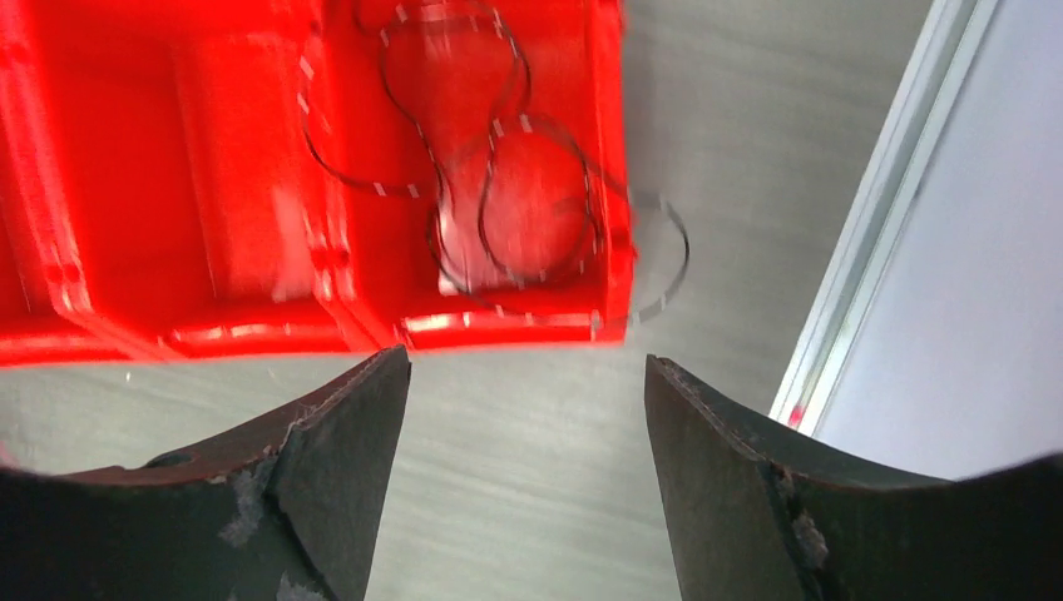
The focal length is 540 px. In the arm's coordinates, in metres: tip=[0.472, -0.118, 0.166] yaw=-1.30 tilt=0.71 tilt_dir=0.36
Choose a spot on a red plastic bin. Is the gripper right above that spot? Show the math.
Red plastic bin: at (187, 189)
Going straight down, the gripper lands at: (547, 293)
Error right in the picture ≈ -0.199 m
Error up in the picture ≈ 0.051 m
Picture right, in the arm's axes = (cos(yaw), sin(yaw)) = (cos(-1.30), sin(-1.30)) = (0.267, -0.964)
Picture up, in the arm's axes = (-sin(yaw), cos(yaw)) = (0.964, 0.267)
Move = error right × picture right + error up × picture up = -0.199 × (0.267, -0.964) + 0.051 × (0.964, 0.267) = (-0.004, 0.205) m
Goal = tip + move = (0.472, -0.118) + (-0.004, 0.205) = (0.468, 0.087) m
Distance to move = √((-0.004)² + 0.205²) = 0.205 m
Lined up (within 0.02 m)? 0.205 ≥ 0.02, so no
